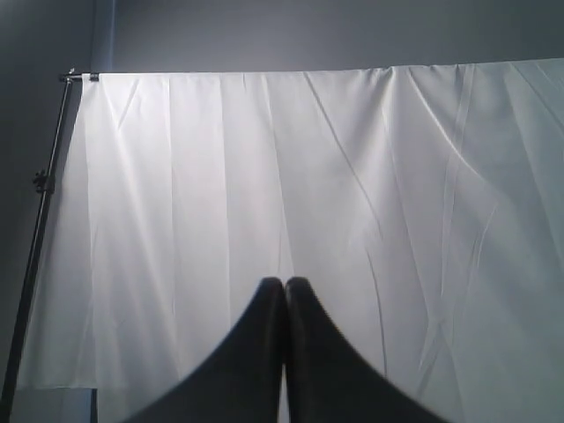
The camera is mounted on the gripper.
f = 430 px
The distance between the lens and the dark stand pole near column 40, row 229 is 88.3 cm.
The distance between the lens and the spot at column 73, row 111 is 97.1 cm.
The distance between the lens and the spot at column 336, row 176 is 89.9 cm.
